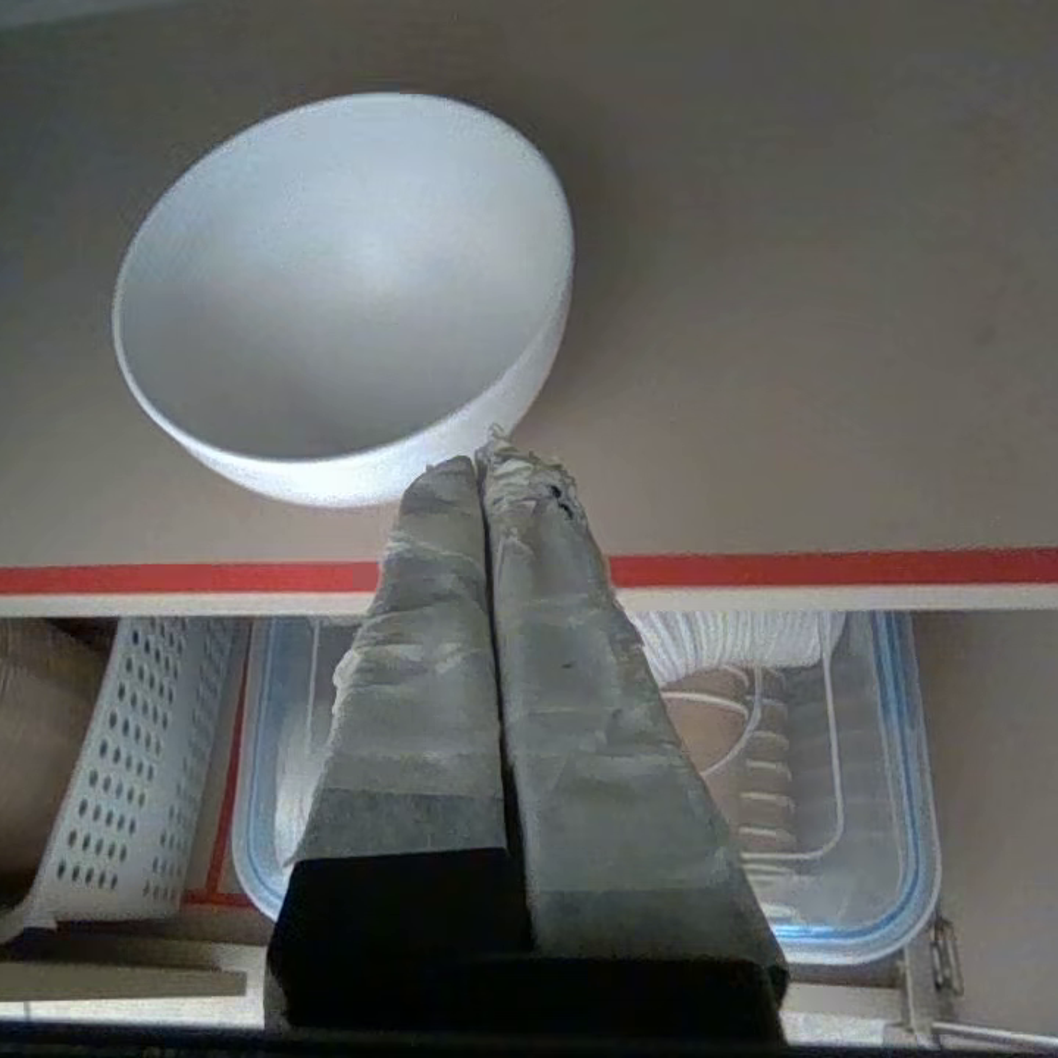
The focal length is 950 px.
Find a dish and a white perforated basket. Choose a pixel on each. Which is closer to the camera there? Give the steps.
Dish: at (341, 293), depth ≈ 29.9 cm
White perforated basket: at (122, 764), depth ≈ 55.5 cm
Depths: 29.9 < 55.5
Answer: dish
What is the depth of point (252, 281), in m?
0.282
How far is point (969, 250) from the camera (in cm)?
27.6
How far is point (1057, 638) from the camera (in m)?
0.322
